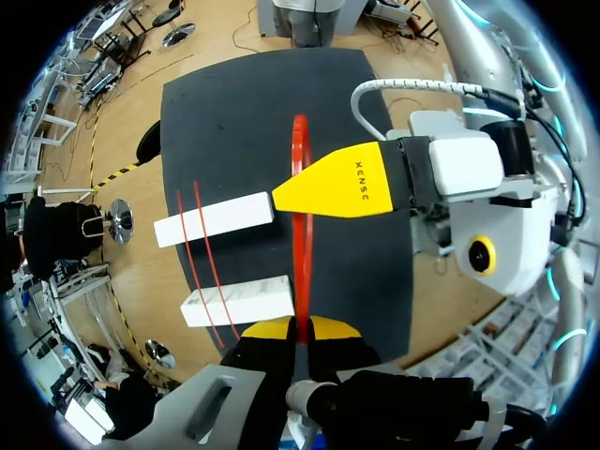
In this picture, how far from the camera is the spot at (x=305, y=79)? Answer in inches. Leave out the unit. 18
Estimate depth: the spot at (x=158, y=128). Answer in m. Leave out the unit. 0.53
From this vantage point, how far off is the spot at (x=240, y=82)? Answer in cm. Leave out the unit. 43
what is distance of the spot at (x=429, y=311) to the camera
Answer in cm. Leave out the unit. 159
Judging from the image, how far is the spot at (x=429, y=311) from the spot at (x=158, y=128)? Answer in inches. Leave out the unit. 95
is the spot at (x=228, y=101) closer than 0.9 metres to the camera yes
